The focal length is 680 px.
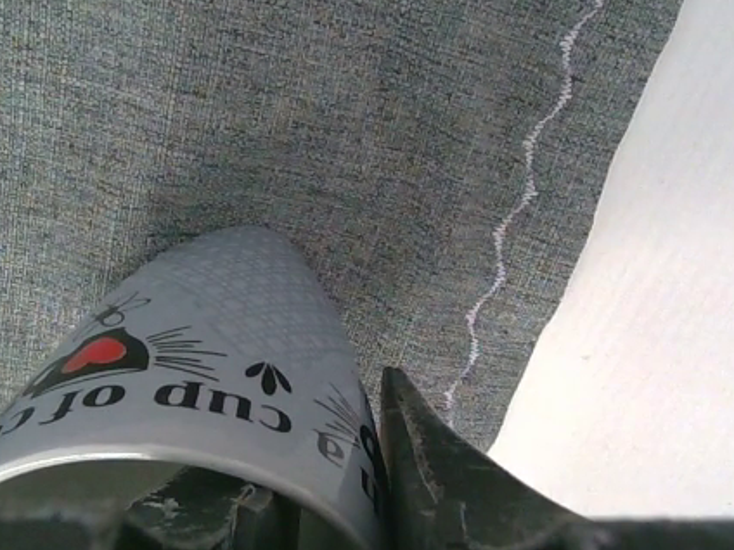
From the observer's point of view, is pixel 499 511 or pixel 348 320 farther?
pixel 348 320

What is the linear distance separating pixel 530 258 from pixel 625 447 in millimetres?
70

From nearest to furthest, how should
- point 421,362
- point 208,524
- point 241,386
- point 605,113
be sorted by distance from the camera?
1. point 208,524
2. point 241,386
3. point 605,113
4. point 421,362

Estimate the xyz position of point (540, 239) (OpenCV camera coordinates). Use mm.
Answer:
(43, -9, 167)

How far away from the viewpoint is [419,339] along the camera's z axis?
0.587 feet

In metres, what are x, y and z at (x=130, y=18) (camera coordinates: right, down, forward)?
(-0.050, -0.054, 0.144)

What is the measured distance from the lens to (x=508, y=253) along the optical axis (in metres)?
0.169

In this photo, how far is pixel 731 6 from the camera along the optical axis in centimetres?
14.7

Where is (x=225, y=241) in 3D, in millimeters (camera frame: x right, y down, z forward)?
(-32, -8, 152)

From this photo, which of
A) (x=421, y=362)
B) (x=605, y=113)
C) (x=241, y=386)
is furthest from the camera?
(x=421, y=362)

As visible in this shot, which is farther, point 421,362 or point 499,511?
point 421,362

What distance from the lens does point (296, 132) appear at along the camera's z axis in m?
0.154

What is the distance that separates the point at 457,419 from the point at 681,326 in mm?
64

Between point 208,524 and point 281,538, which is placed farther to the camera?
point 281,538

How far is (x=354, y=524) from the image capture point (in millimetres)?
87

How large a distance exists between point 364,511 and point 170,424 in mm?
28

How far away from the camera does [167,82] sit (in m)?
0.149

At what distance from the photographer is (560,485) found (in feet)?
0.667

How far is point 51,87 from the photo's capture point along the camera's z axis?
0.149 metres

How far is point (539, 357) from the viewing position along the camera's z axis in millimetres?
184

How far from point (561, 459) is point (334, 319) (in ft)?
0.321
